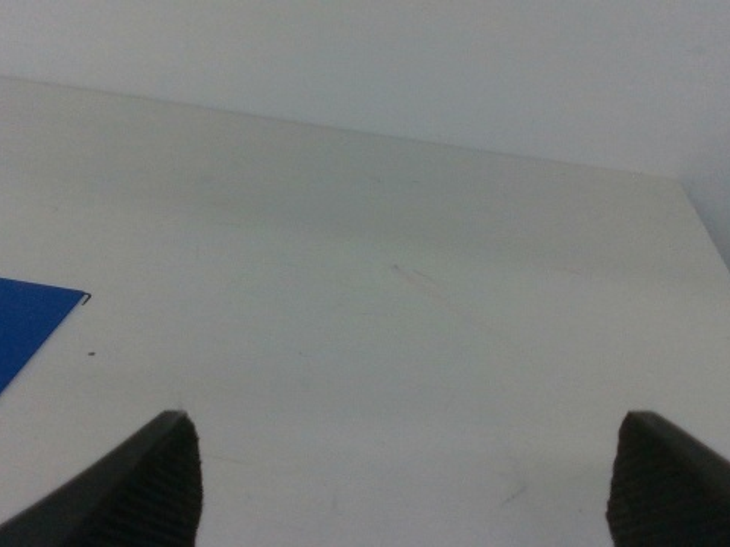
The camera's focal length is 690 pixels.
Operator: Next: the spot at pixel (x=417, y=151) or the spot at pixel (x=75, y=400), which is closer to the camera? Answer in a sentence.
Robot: The spot at pixel (x=75, y=400) is closer.
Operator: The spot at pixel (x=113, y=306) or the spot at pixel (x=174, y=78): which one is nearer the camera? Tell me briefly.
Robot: Going with the spot at pixel (x=113, y=306).
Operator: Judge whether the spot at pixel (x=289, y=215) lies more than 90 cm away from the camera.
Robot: No.
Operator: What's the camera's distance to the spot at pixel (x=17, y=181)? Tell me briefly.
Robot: Close to 48.9 cm.
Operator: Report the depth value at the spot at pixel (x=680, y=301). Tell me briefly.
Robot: Around 44.4 cm.
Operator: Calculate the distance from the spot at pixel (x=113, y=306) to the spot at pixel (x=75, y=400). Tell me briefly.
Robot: Estimated: 7.5 cm.
